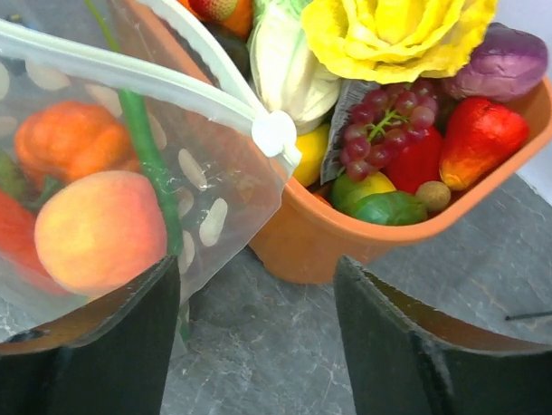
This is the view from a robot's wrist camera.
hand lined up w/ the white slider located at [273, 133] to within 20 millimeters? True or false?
false
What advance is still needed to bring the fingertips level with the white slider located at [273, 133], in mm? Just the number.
33
